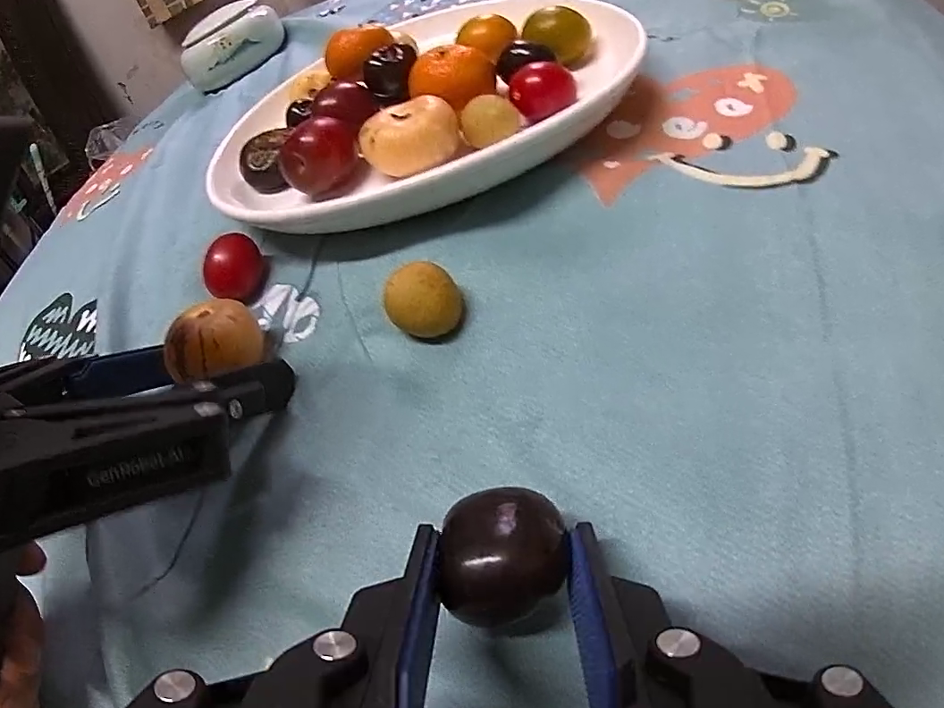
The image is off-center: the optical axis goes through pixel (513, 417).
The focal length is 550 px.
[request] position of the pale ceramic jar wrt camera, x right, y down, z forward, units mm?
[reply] -310, -433, 485
